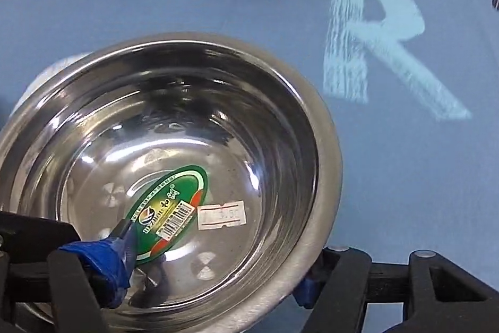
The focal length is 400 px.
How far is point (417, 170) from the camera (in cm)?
22.4
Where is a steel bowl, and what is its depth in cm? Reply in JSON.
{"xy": [155, 189], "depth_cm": 17.0}
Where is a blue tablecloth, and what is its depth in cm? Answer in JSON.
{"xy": [447, 169], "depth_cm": 22.2}
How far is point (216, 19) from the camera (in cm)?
35.5
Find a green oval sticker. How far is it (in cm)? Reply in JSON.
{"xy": [168, 211], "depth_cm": 16.3}
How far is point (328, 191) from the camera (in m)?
0.112
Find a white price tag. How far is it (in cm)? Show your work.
Position in the image: (221, 215)
Edge pixels: (197, 219), (245, 212)
Size in pixels = √((245 - 197)² + (219 - 212)²) = 49 px
Actual size ≈ 2.0 cm
Depth = focal length × actual size / size in pixels = 400 × 2.0 / 49 = 16.3 cm
